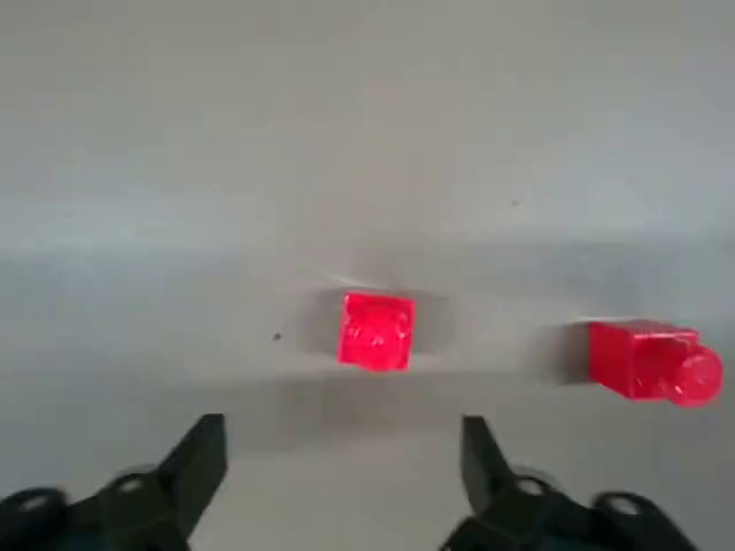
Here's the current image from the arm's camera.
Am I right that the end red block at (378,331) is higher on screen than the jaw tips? yes
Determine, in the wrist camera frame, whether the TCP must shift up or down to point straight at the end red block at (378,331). up
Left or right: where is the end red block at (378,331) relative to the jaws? right
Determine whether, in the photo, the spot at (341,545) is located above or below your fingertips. below
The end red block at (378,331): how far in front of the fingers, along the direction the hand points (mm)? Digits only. 46
